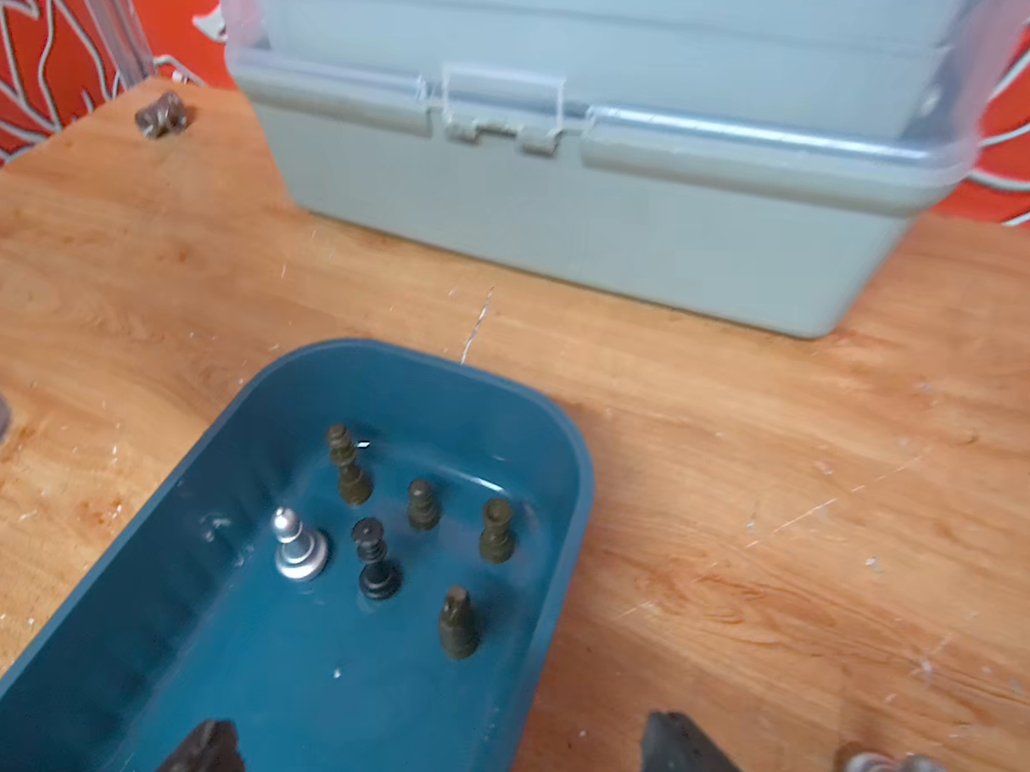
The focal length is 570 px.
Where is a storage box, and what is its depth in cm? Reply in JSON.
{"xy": [675, 118], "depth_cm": 28.1}
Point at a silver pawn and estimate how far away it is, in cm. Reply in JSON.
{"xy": [302, 545], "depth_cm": 27.1}
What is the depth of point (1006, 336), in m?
0.335
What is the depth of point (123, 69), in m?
0.736
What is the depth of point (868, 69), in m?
0.251
